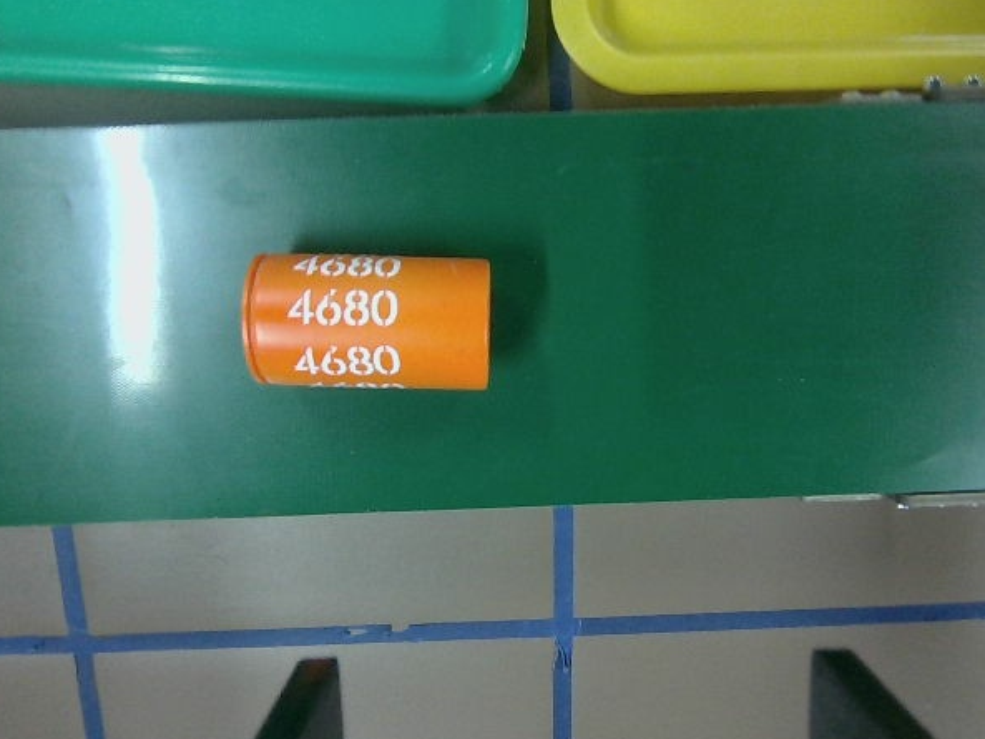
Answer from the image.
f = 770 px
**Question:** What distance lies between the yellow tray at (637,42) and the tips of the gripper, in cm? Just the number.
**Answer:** 27.3

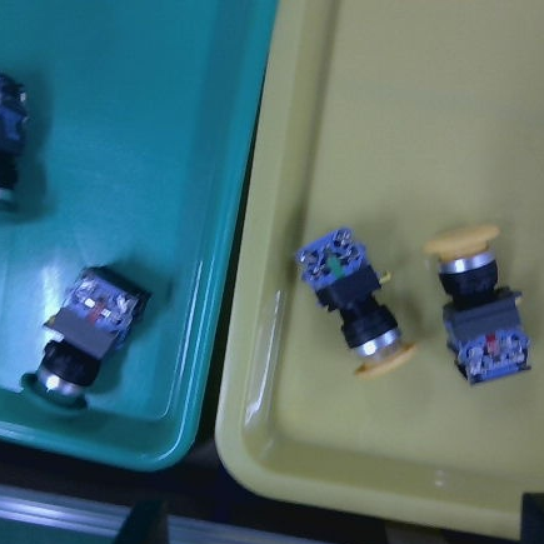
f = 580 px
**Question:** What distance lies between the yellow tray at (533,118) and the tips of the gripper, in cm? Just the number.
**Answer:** 23.5

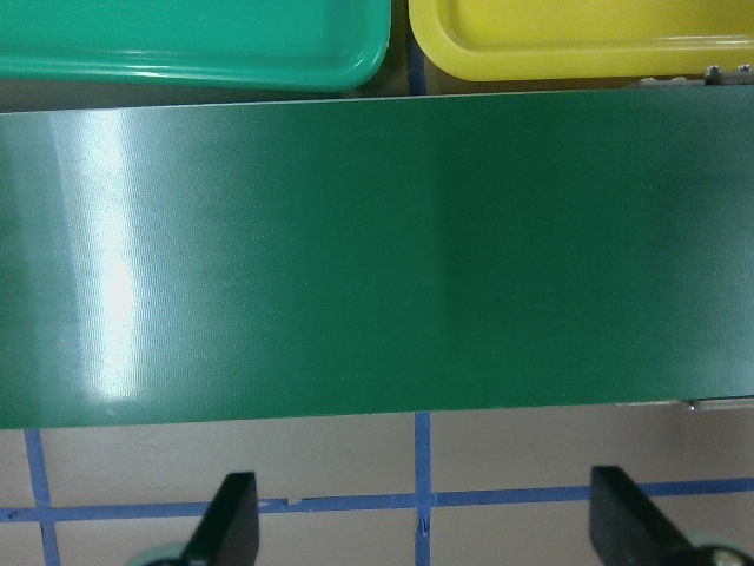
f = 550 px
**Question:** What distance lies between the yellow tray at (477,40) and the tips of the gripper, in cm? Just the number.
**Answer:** 24.3

